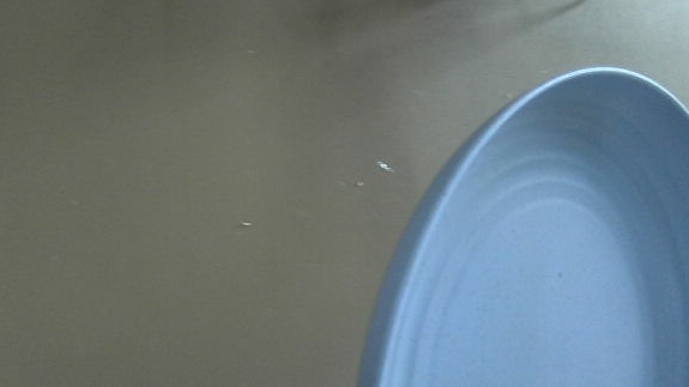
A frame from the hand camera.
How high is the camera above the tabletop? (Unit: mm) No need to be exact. about 279 mm
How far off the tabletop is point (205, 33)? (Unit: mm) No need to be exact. about 0 mm
